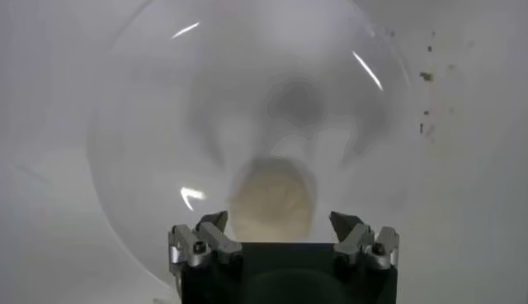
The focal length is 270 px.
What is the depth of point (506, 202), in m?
0.300
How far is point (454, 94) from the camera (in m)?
0.290
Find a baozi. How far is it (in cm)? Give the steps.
Position in the image: (272, 200)
Endpoints: (228, 199), (315, 199)
Apparent span = 315 - 228 = 87 px
True span ~ 9.1 cm
Distance = focal length * true span / apparent span = 270 * 9.1 / 87 = 28.2 cm
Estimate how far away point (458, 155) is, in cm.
29.4
